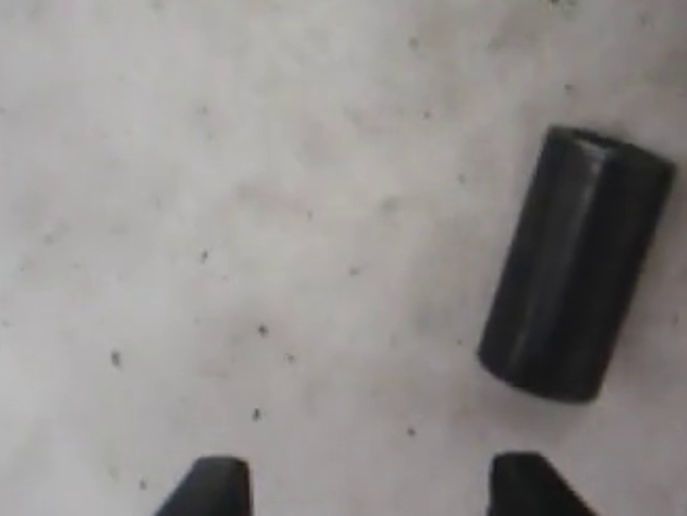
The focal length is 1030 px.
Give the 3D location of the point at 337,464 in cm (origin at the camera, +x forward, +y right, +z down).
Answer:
(16.3, -0.1, 3.2)

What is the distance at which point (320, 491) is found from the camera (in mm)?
165

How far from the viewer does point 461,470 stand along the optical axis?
0.524 feet

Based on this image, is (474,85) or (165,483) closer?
(474,85)

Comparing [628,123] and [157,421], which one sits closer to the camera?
[628,123]

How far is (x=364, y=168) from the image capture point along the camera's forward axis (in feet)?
0.498

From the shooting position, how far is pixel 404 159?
0.494ft

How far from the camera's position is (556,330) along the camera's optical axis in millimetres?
137

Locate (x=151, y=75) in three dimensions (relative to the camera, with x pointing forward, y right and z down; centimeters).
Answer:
(15.4, -2.9, -2.7)

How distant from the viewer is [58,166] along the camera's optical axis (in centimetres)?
16.0

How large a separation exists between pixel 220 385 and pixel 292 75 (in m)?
0.050

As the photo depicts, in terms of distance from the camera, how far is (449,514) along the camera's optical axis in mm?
162

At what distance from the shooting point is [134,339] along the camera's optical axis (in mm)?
165

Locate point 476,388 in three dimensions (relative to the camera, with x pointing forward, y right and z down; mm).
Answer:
(156, 20, 20)

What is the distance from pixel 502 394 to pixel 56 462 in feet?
0.242

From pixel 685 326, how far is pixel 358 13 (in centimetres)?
6.5

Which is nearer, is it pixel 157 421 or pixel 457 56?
pixel 457 56

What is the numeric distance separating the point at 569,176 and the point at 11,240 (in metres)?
0.088

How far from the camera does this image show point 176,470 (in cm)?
16.9

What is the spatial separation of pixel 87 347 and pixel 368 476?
0.049 metres

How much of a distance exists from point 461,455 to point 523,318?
31 mm
